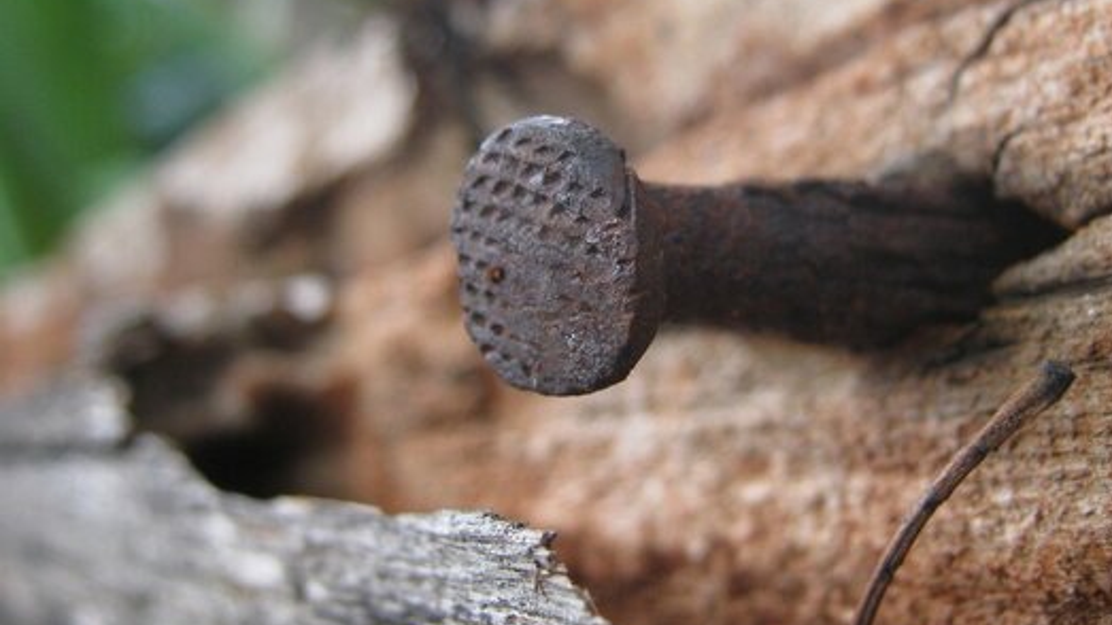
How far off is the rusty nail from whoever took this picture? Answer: Depth: 0.058 m.
